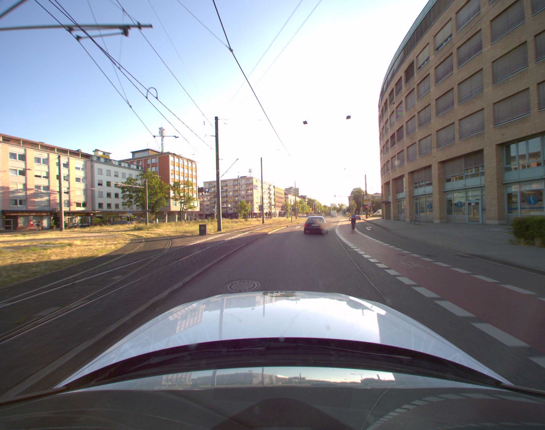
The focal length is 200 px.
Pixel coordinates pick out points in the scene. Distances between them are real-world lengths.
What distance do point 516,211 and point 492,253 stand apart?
15.1m

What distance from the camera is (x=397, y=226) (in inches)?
829

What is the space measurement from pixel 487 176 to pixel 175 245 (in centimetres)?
2543

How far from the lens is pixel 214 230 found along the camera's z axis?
2137 centimetres

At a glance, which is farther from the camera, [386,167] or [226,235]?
[386,167]

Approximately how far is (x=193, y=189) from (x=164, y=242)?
190ft

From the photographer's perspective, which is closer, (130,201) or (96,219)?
(96,219)

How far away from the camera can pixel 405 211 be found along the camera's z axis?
31.2 meters

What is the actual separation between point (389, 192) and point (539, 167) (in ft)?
76.7

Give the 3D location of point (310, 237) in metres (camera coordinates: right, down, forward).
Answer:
(2.37, 1.60, 14.14)

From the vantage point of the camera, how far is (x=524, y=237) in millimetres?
8451

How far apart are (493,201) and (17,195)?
237 ft

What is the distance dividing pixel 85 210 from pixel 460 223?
71135mm

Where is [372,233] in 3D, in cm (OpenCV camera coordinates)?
(769, 157, 1626)

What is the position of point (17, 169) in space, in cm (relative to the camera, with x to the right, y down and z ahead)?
(-5023, -859, 3961)

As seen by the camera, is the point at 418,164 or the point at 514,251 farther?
the point at 418,164

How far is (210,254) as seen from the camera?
25.8 ft

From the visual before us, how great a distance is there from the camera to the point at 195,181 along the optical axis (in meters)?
77.2

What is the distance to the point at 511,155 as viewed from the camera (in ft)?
58.4

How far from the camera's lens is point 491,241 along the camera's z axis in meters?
9.80

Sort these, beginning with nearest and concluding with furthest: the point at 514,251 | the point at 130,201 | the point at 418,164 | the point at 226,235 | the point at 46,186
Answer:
the point at 514,251
the point at 226,235
the point at 418,164
the point at 46,186
the point at 130,201

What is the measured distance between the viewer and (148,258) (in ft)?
25.8

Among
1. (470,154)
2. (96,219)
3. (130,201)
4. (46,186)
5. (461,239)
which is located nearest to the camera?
(461,239)
